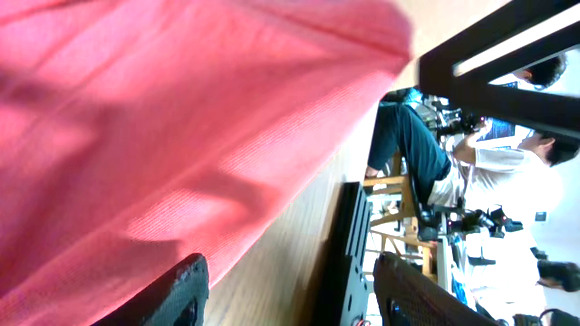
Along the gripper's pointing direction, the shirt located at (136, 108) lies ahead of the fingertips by 4.6 centimetres.
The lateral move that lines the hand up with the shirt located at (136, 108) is 6.3 centimetres to the left.
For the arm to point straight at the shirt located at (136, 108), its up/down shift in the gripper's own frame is 4.0 centimetres up.
